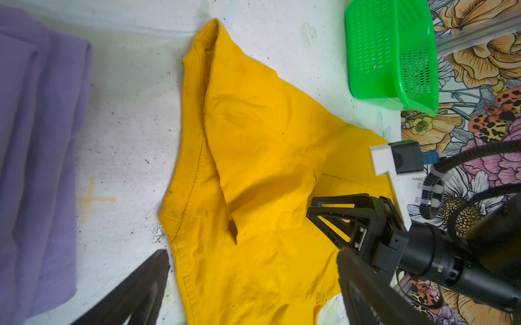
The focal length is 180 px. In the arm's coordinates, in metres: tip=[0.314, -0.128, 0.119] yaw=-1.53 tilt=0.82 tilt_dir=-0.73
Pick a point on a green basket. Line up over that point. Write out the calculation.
Green basket: pixel (389, 28)
Going straight down, the gripper lands at: (187, 220)
Gap right in the picture ≈ 0.301 m
Gap up in the picture ≈ 0.270 m
Picture right, in the arm's axes = (cos(yaw), sin(yaw)) = (cos(-1.53), sin(-1.53)) = (0.041, -0.999)
Picture up, in the arm's axes = (-sin(yaw), cos(yaw)) = (0.999, 0.041)
Move = gap right × picture right + gap up × picture up = 0.301 × (0.041, -0.999) + 0.270 × (0.999, 0.041) = (0.282, -0.290) m
Target = tip + move = (0.314, -0.128) + (0.282, -0.290) = (0.596, -0.418) m
Distance to move = √(0.282² + (-0.290)²) = 0.405 m
Lined up already (within 0.02 m)? 0.405 ≥ 0.02, so no
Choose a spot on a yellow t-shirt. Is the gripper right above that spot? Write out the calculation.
Yellow t-shirt: pixel (268, 152)
Going straight down, the gripper lands at: (187, 220)
Gap right in the picture ≈ 0.103 m
Gap up in the picture ≈ 0.068 m
Picture right, in the arm's axes = (cos(yaw), sin(yaw)) = (cos(-1.53), sin(-1.53)) = (0.041, -0.999)
Picture up, in the arm's axes = (-sin(yaw), cos(yaw)) = (0.999, 0.041)
Move = gap right × picture right + gap up × picture up = 0.103 × (0.041, -0.999) + 0.068 × (0.999, 0.041) = (0.072, -0.100) m
Target = tip + move = (0.314, -0.128) + (0.072, -0.100) = (0.386, -0.228) m
Distance to move = √(0.072² + (-0.100)²) = 0.123 m
Lined up (within 0.02 m)? 0.123 ≥ 0.02, so no
